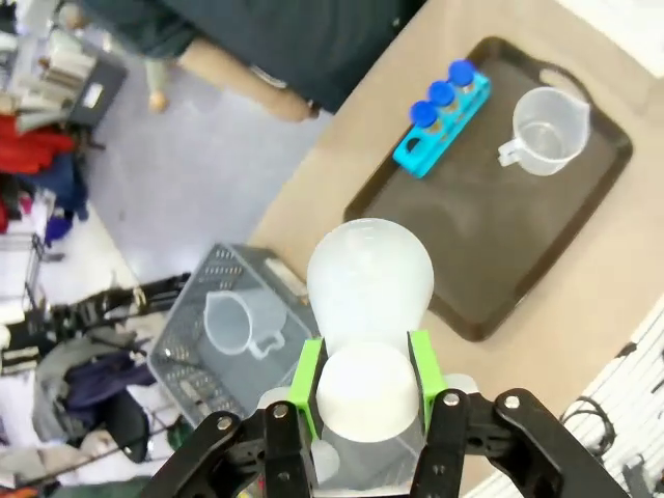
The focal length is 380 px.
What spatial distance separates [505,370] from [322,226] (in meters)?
0.375

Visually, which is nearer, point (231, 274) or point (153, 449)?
point (231, 274)

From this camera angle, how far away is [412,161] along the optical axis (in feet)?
1.652

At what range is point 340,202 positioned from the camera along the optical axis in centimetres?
61.0

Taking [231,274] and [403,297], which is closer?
[403,297]

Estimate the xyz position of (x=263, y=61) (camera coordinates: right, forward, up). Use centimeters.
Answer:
(-11.8, 56.2, 32.1)

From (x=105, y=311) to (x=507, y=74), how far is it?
140.2 cm

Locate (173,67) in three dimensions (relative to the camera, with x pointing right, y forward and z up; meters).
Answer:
(-0.988, 1.982, 1.155)

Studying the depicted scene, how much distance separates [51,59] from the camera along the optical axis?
5.785 ft

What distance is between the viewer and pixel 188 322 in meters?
0.658

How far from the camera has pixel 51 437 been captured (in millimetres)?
1404

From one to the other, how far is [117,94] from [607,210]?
2847mm

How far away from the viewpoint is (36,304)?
110.19 inches

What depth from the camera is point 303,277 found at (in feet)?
2.098

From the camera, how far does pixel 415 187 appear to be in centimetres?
55.7

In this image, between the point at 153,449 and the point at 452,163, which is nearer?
the point at 452,163

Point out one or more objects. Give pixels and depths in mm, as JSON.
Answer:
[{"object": "translucent white conical flask", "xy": [370, 271], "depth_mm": 189}]

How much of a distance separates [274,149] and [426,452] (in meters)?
1.727
